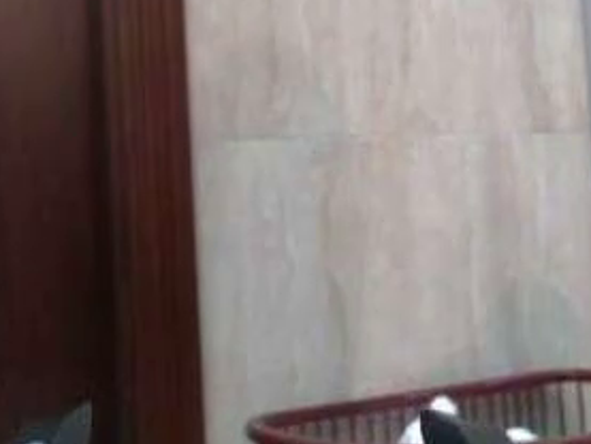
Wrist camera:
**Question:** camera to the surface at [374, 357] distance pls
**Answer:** 724 millimetres

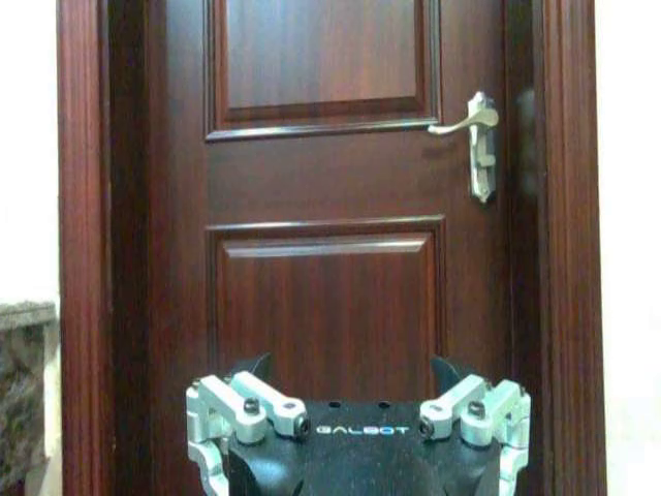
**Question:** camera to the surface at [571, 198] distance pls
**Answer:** 488 millimetres

